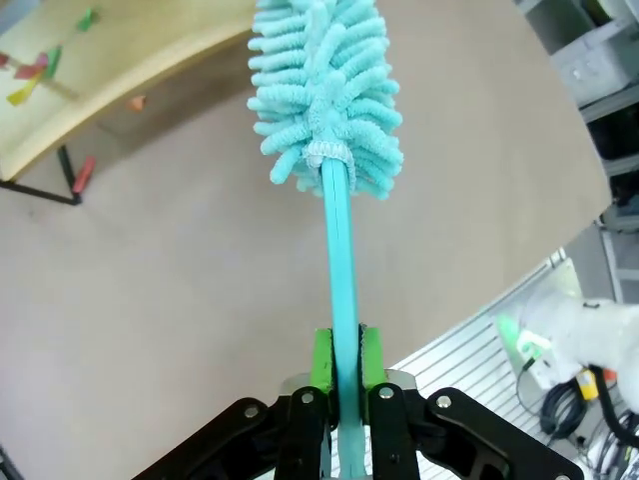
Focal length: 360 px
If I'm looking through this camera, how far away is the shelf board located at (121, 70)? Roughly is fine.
I'd estimate 0.27 metres.

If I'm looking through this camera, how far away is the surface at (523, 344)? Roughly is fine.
I'd estimate 0.63 metres.

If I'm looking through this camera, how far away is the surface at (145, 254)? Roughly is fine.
I'd estimate 0.43 metres.

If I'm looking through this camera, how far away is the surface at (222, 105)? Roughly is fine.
I'd estimate 0.44 metres.

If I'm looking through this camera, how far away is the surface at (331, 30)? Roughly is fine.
I'd estimate 0.13 metres.

